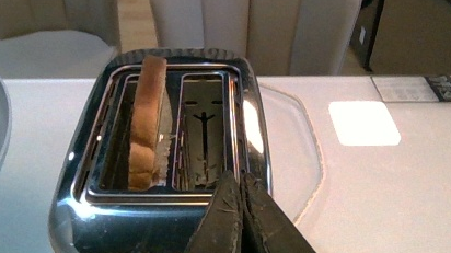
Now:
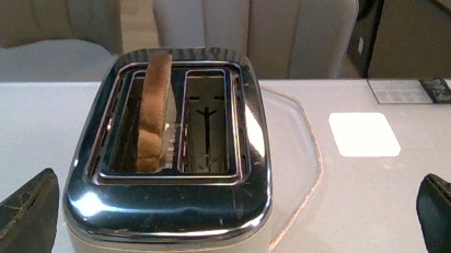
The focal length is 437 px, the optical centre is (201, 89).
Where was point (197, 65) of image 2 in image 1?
[194, 68]
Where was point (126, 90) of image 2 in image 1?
[118, 95]
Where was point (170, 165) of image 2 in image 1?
[163, 182]
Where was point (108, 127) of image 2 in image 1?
[99, 138]
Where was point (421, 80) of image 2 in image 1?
[427, 77]
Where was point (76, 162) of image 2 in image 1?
[63, 177]
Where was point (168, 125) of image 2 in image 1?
[162, 136]
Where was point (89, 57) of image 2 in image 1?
[85, 49]
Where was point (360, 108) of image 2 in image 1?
[364, 107]
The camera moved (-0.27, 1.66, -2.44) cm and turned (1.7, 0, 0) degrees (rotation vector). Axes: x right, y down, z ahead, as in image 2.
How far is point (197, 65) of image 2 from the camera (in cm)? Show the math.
Match in image 1: (194, 68)
Lens distortion: small
Without the rotation = (194, 68) rotated by (-1.7, 0, 0) degrees = (194, 81)
Shift in y = 81 - 65 = 16 px
Pixels from centre = 81 - 89 = -8 px
Depth = (focal length · move down - pixels from centre · move ahead) / shift = (437 · 1.66 - (-8) · (-2.44)) / 16 = (725.42 - 19.52) / 16 = 705.9 / 16 = 44.1 cm
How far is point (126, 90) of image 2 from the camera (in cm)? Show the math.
Match in image 1: (118, 95)
Lens distortion: small
Without the rotation = (118, 95) rotated by (-1.7, 0, 0) degrees = (118, 108)
Shift in y = 108 - 90 = 18 px
Pixels from centre = 108 - 89 = 19 px
Depth = (focal length · move down - pixels from centre · move ahead) / shift = (437 · 1.66 - 19 · (-2.44)) / 18 = (725.42 - (-46.36)) / 18 = 771.78 / 18 = 42.9 cm
